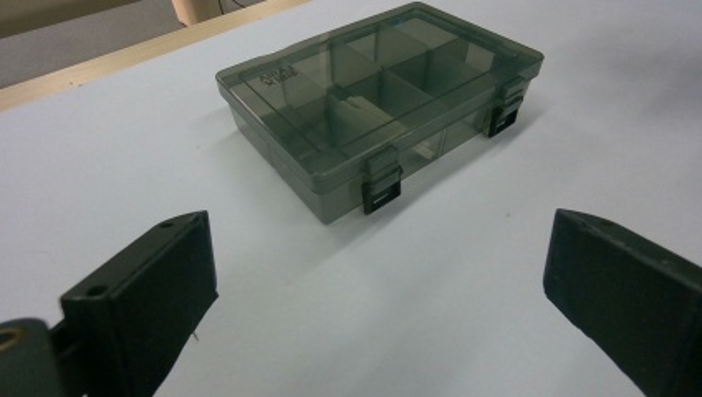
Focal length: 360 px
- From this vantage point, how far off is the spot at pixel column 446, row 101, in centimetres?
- 22 cm.
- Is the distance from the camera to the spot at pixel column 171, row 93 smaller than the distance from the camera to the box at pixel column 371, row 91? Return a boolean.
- False
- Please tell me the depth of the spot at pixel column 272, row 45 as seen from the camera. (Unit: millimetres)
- 372 mm.
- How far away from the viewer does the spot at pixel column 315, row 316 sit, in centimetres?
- 18 cm.
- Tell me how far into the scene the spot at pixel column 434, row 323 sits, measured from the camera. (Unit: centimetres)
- 18 cm.
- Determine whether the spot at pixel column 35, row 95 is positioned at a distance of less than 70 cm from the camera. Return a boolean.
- True
